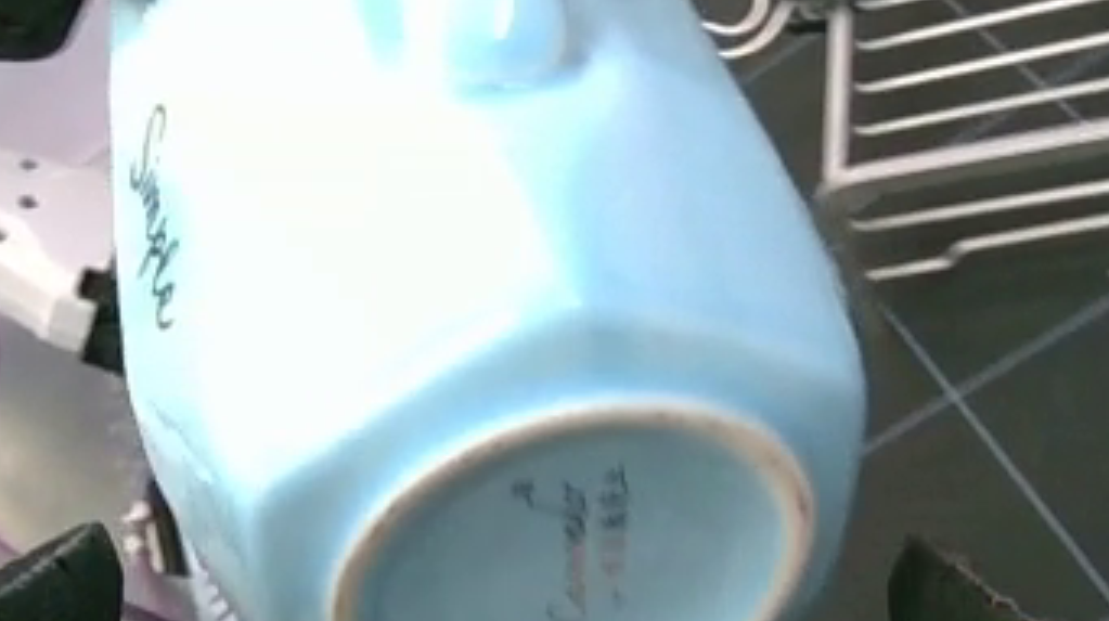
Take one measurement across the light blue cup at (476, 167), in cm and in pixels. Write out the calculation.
Actual size ≈ 6.9 cm
Opposite edges: (124, 350), (711, 47)
Size in the image = sqrt((711 - 124)^2 + (350 - 47)^2) = 661 px
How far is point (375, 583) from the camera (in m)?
0.114
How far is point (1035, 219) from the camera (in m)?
0.501
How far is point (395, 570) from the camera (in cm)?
11.3
